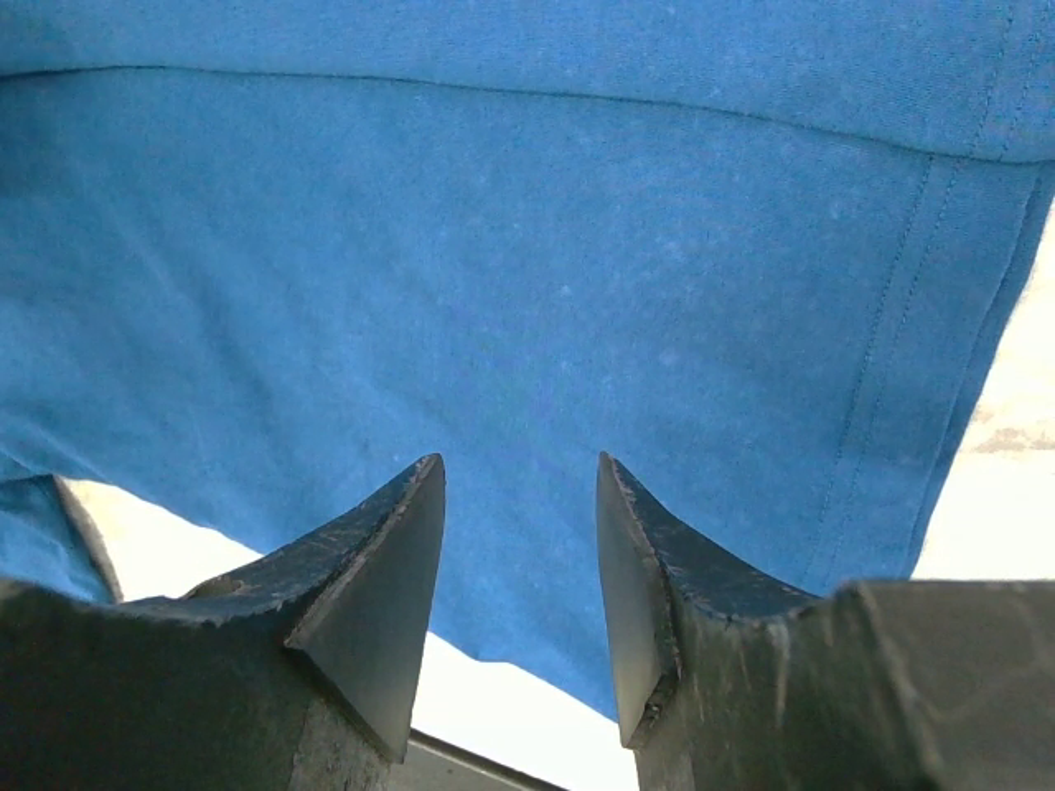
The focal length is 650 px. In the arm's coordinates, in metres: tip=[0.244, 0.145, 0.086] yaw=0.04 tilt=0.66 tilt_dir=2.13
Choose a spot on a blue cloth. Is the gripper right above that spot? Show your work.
Blue cloth: pixel (323, 243)
Spot straight below the gripper: (609, 382)
Error right in the picture ≈ -0.108 m
Error up in the picture ≈ 0.043 m
Picture right, in the arm's axes = (cos(yaw), sin(yaw)) = (cos(0.04), sin(0.04)) = (0.999, 0.040)
Picture up, in the arm's axes = (-sin(yaw), cos(yaw)) = (-0.040, 0.999)
Move = error right × picture right + error up × picture up = -0.108 × (0.999, 0.040) + 0.043 × (-0.040, 0.999) = (-0.110, 0.039) m
Target = tip + move = (0.244, 0.145) + (-0.110, 0.039) = (0.134, 0.184) m
Length of the move = √((-0.110)² + 0.039²) = 0.117 m
Lined up (within 0.02 m)? 0.117 ≥ 0.02, so no
